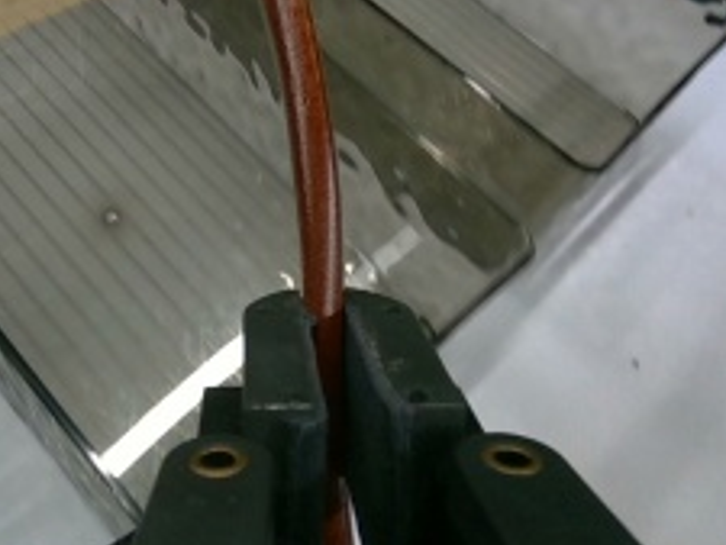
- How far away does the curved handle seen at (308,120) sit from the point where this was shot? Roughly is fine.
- 4 in
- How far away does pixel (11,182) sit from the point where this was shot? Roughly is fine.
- 11 in
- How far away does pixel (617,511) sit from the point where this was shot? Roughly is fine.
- 11 in
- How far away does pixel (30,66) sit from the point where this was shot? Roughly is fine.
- 12 in
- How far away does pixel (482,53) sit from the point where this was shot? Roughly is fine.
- 16 in
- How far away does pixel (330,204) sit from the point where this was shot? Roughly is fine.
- 4 in
